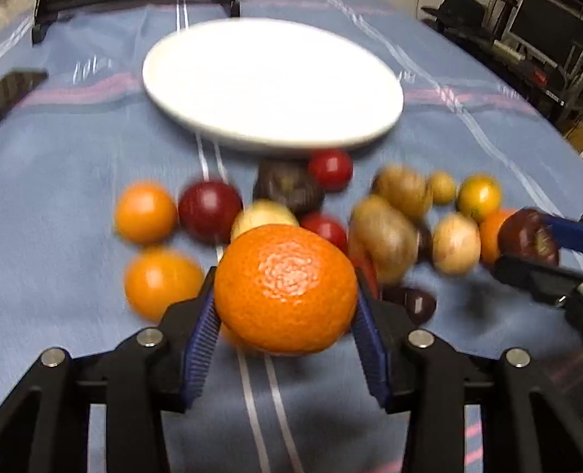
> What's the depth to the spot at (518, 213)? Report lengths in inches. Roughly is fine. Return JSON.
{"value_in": 6}
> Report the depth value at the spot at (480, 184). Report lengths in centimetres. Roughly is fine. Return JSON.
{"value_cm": 23}
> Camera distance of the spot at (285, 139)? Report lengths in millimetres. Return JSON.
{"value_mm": 223}
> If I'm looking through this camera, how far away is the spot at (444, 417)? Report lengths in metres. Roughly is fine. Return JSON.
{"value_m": 0.05}
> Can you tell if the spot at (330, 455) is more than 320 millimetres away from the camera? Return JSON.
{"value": false}
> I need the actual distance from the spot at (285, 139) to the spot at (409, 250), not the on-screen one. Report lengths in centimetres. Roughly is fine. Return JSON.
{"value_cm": 11}
